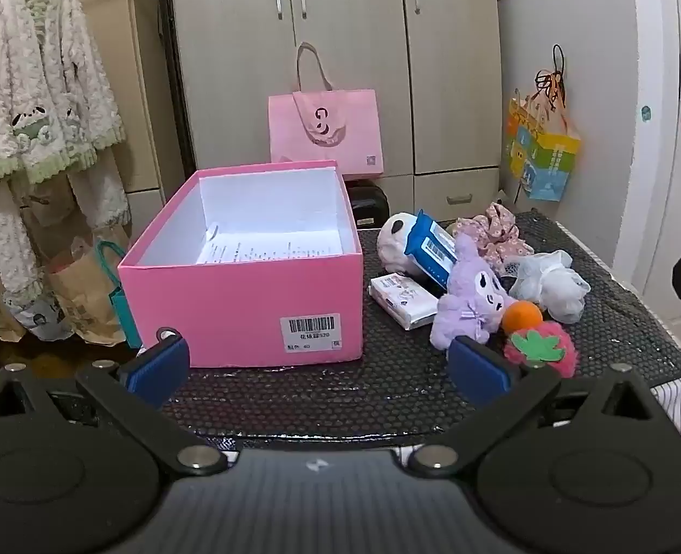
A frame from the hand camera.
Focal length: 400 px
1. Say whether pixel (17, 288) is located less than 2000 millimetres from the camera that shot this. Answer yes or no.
yes
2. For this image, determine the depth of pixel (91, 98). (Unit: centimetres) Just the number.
95.0
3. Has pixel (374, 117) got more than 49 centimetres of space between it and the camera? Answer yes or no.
yes
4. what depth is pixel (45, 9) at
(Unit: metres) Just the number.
0.704
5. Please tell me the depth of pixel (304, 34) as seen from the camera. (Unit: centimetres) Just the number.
102.7
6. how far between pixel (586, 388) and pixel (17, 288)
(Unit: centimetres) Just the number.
115.1
